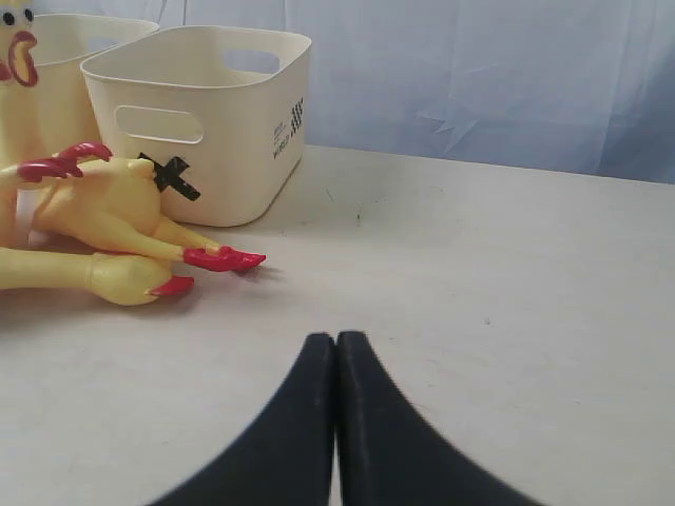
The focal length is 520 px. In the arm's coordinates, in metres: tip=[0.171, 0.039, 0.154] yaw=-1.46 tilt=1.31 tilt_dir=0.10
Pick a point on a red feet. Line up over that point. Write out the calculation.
Red feet: at (228, 258)
Spot straight below the gripper: below the image
Offset right in the image ≈ -0.079 m
Offset up in the image ≈ 0.256 m
Image right, in the arm's axes = (cos(yaw), sin(yaw)) = (cos(-1.46), sin(-1.46)) = (0.111, -0.994)
Image up, in the arm's axes = (-sin(yaw), cos(yaw)) = (0.994, 0.111)
Move = offset right * image right + offset up * image up = -0.079 * (0.111, -0.994) + 0.256 * (0.994, 0.111) = (0.246, 0.107) m
New position = tip + move = (0.171, 0.039) + (0.246, 0.107) = (0.417, 0.146) m
Distance to move = sqrt(0.246^2 + 0.107^2) = 0.268 m
Lined up to begin with (within 0.02 m)? 0.268 >= 0.02, so no
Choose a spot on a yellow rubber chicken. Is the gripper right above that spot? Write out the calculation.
Yellow rubber chicken: at (101, 200)
Spot straight below the gripper: below the image
Offset right in the image ≈ -0.180 m
Offset up in the image ≈ 0.280 m
Image right, in the arm's axes = (cos(yaw), sin(yaw)) = (cos(-1.46), sin(-1.46)) = (0.111, -0.994)
Image up, in the arm's axes = (-sin(yaw), cos(yaw)) = (0.994, 0.111)
Move = offset right * image right + offset up * image up = -0.180 * (0.111, -0.994) + 0.280 * (0.994, 0.111) = (0.258, 0.210) m
New position = tip + move = (0.171, 0.039) + (0.258, 0.210) = (0.429, 0.249) m
Distance to move = sqrt(0.258^2 + 0.210^2) = 0.333 m
Lined up (within 0.02 m)? 0.333 >= 0.02, so no
